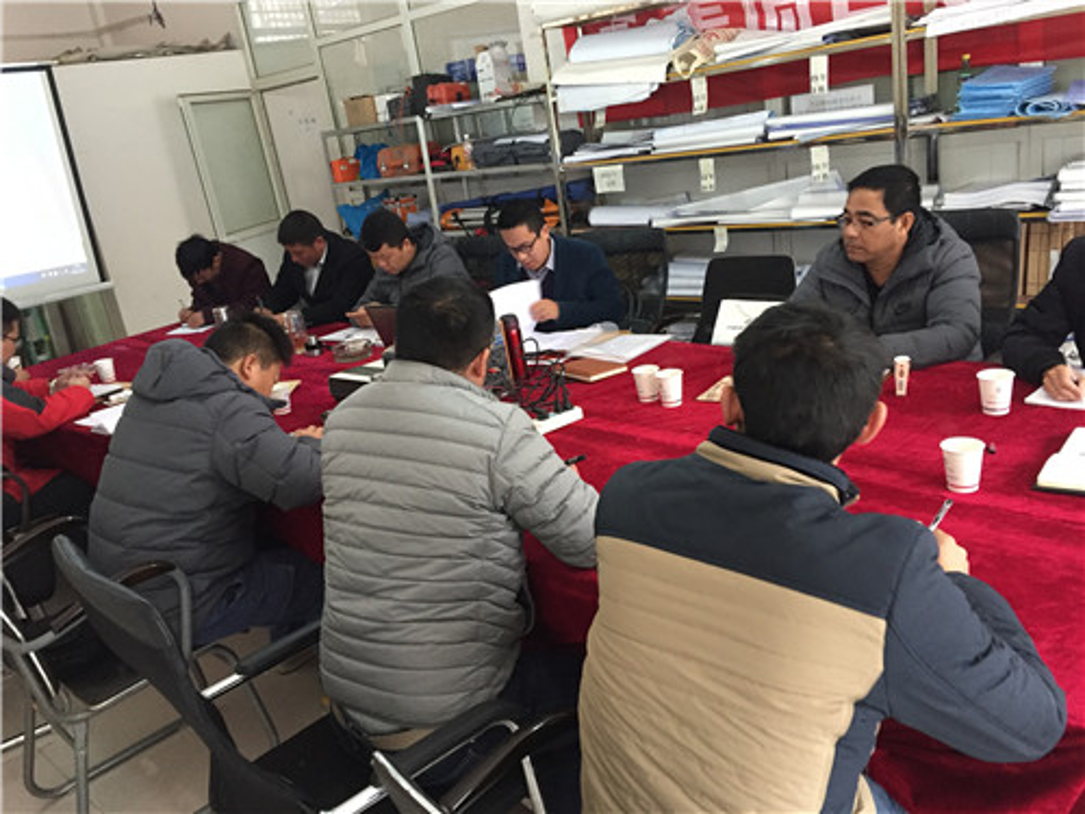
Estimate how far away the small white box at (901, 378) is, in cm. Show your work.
Endpoints: (901, 355), (901, 396)
Actual size ≈ 9.9 cm
Size in the image = 396 - 355 = 41 px
Focal length ≈ 910 px
Depth = focal length × actual size / size in the image = 910 × 9.9 / 41 = 219.7 cm
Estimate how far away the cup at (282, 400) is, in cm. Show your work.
Endpoints: (285, 381), (277, 416)
Actual size ≈ 11.3 cm
Size in the image = √((285 - 277)² + (416 - 381)²) = 36 px
Depth = focal length × actual size / size in the image = 910 × 11.3 / 36 = 285.6 cm
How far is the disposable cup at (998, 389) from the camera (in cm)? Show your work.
Endpoints: (995, 368), (995, 416)
Actual size ≈ 9.9 cm
Size in the image = 416 - 368 = 48 px
Depth = focal length × actual size / size in the image = 910 × 9.9 / 48 = 187.7 cm
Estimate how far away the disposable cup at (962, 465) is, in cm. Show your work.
Endpoints: (962, 436), (962, 494)
Actual size ≈ 10.5 cm
Size in the image = 494 - 436 = 58 px
Depth = focal length × actual size / size in the image = 910 × 10.5 / 58 = 164.7 cm
